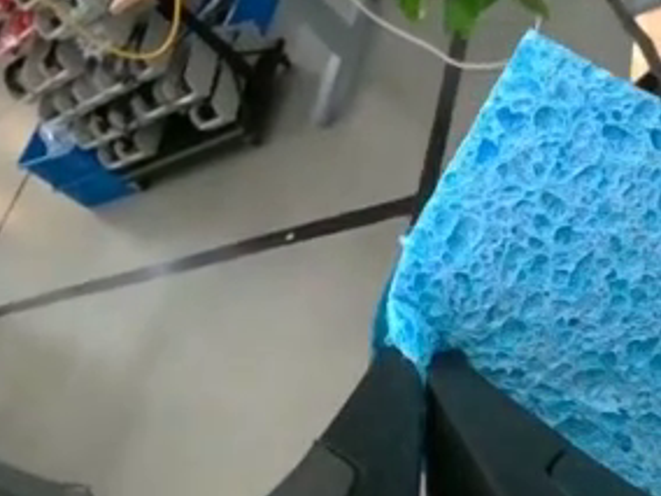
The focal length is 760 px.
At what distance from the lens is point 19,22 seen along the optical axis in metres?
2.90

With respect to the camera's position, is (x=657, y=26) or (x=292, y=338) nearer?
(x=657, y=26)

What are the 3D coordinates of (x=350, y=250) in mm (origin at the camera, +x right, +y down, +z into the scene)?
(63, 8, 2317)

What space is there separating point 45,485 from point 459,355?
2.78 m

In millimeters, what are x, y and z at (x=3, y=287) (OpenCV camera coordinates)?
(-1838, 224, 4288)

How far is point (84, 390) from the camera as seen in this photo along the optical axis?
3016 millimetres

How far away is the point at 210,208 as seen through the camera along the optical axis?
3.09 metres

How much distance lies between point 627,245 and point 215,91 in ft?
9.76

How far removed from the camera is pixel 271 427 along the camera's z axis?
212.9cm

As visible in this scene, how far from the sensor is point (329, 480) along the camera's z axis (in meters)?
0.07

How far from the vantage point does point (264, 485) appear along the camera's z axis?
202.0 cm

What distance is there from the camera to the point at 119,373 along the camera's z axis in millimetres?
2892

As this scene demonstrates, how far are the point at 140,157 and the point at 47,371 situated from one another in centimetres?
103.1

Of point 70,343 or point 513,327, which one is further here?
point 70,343

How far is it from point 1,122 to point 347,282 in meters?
3.89

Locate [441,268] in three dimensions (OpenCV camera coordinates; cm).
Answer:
(1.6, 0.3, 10.5)

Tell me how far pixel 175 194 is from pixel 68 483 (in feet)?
4.30

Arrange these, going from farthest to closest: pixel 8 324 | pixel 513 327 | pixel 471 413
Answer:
pixel 8 324
pixel 513 327
pixel 471 413

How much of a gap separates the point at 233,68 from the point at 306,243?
3.082ft

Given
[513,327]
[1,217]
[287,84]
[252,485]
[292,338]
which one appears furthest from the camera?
[1,217]

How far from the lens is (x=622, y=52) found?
6.537ft

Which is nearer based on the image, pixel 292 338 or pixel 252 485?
pixel 252 485

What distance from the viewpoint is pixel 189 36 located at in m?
2.89
